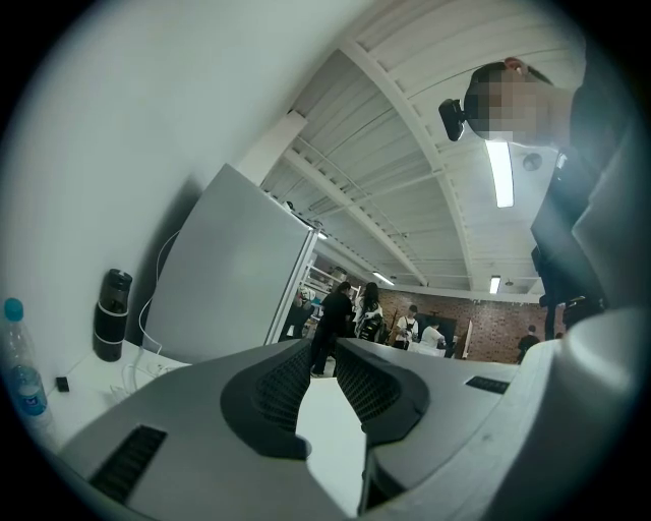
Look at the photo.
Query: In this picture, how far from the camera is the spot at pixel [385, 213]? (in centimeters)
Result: 256 centimeters
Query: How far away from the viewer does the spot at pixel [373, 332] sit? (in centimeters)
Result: 189 centimeters
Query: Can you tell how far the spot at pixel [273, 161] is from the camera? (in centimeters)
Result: 120 centimeters
